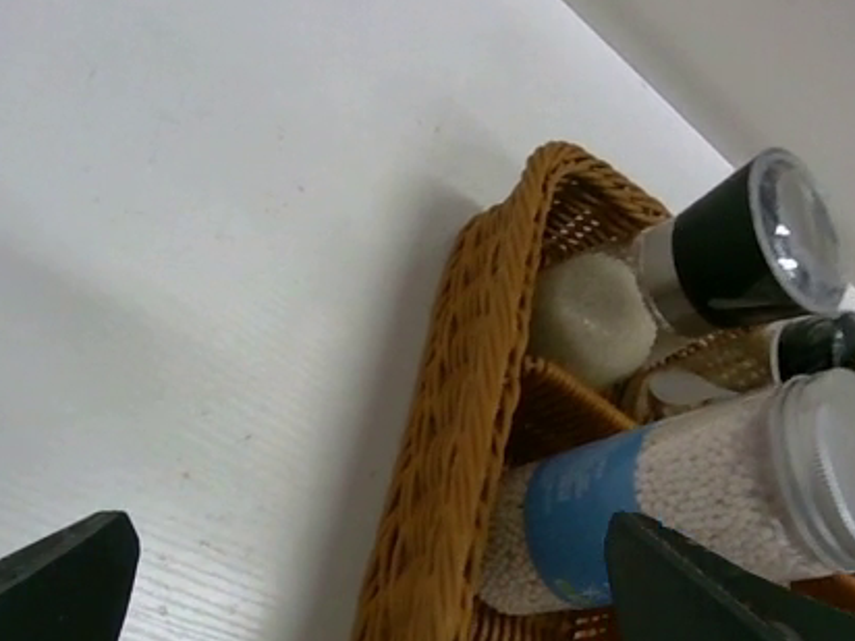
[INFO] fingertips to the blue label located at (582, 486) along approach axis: 81 millimeters
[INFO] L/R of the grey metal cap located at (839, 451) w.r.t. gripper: Right
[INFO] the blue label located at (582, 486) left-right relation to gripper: Right
